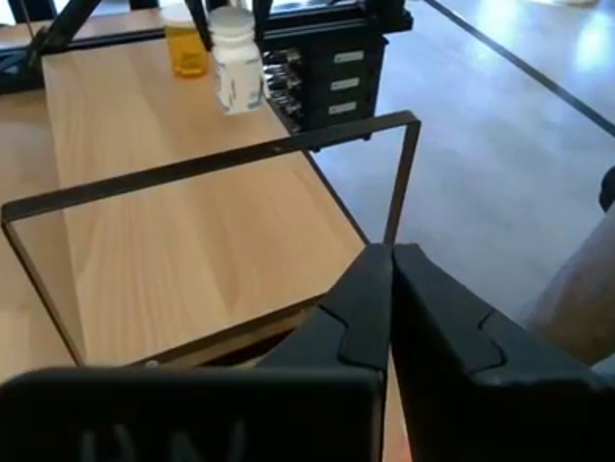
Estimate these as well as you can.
Operator: How far is the white bottle at [231, 19] from where the picture was taken, in inches? Digits only.
Robot: 16.3
Operator: Looking at this picture, how long is the white bottle at [231, 19], in inches? Digits only.
Robot: 3.4
Operator: how wide the white bottle at [231, 19] is, in inches? Digits only.
Robot: 1.5
